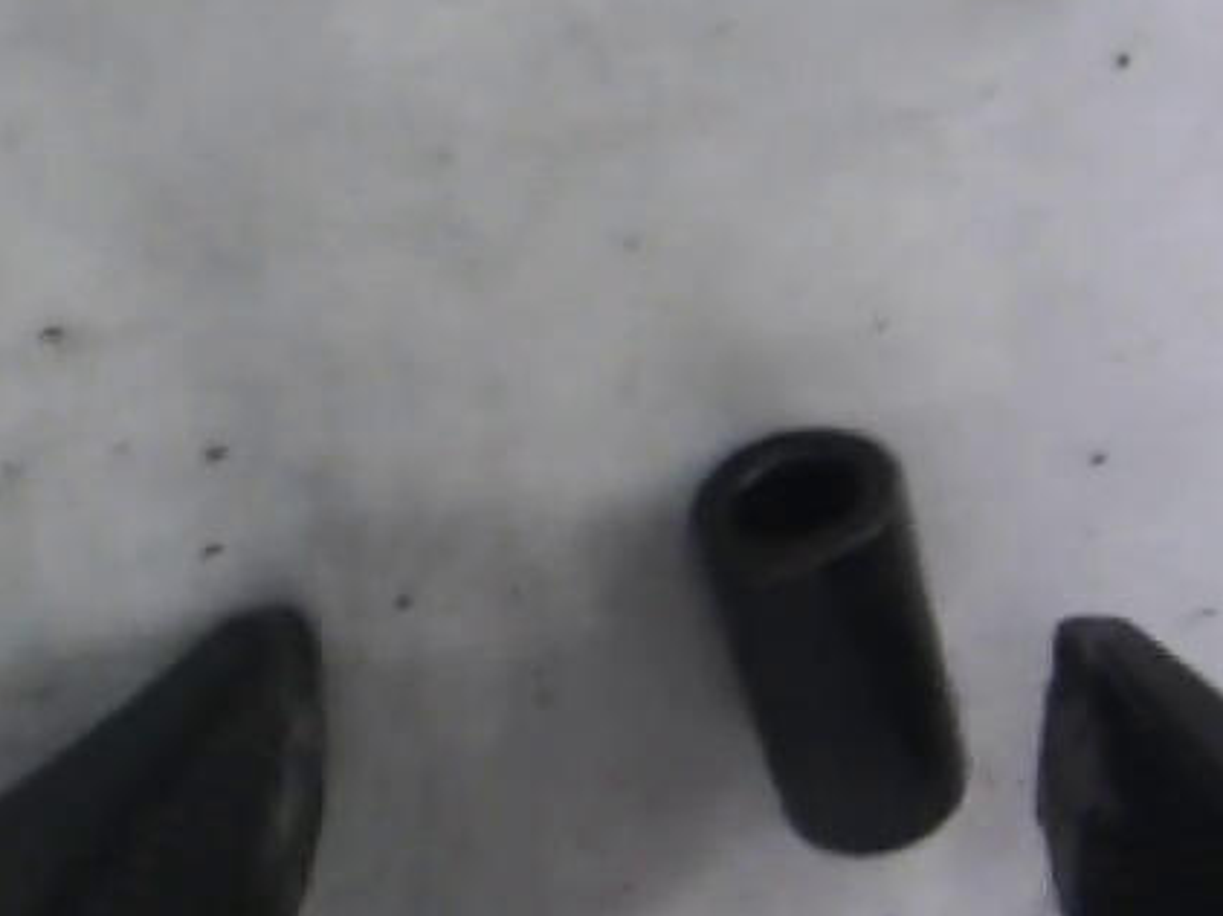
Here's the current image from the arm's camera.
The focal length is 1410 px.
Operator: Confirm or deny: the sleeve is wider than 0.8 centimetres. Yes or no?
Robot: yes
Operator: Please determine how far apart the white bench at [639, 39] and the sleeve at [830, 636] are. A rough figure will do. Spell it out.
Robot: five centimetres
